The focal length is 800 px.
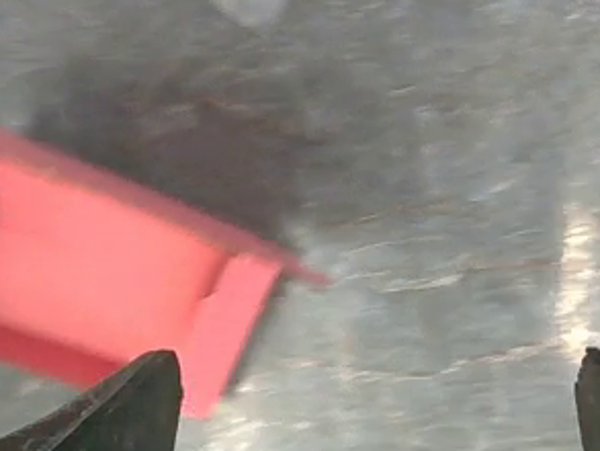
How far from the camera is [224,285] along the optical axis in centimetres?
33.5

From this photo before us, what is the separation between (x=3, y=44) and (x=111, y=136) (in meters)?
0.063

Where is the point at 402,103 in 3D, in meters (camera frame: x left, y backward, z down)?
(-0.042, -0.330, -0.050)

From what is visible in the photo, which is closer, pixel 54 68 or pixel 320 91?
pixel 320 91

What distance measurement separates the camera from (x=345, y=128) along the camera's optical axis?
1.105ft

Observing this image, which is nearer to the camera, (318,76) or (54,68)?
(318,76)

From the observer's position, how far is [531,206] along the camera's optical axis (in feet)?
1.054

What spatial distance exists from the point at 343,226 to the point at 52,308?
0.129 metres

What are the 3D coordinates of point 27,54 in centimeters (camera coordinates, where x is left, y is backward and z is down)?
(11.8, -36.8, -7.4)

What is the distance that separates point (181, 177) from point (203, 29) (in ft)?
0.206

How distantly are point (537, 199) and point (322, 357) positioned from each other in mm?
114

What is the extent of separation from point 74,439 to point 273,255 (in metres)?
0.220

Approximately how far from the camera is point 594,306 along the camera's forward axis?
0.318m

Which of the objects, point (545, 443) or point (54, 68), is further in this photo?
point (54, 68)

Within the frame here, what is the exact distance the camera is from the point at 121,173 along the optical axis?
36.2cm

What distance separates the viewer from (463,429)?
1.102 feet

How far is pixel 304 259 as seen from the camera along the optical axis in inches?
13.62

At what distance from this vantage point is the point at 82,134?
1.198 feet

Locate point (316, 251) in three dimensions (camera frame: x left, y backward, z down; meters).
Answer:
(-0.008, -0.345, 0.011)

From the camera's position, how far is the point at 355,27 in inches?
13.08

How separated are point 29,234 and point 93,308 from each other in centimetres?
4.0
